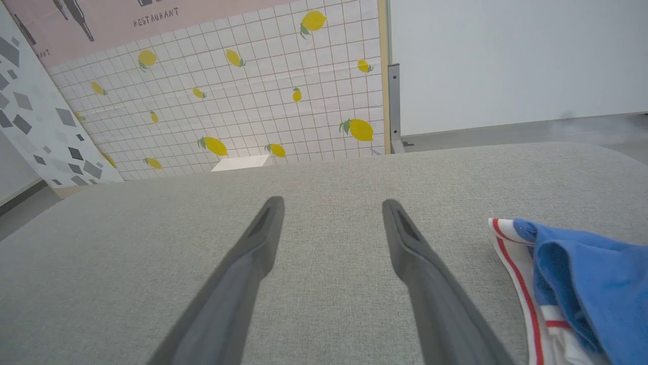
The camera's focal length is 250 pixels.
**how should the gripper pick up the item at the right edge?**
pinch a raised fold, lift gently

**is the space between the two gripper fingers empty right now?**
Yes, there's nothing between the fingers.

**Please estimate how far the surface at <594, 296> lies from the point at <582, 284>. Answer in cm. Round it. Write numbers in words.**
one centimetre

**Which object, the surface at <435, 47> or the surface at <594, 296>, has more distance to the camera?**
the surface at <435, 47>

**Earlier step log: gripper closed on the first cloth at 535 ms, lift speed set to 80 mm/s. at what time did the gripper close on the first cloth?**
The gripper closed on the first cloth at 535 ms.

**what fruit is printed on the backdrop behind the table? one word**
Lemon

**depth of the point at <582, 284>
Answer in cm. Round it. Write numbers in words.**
fifteen centimetres

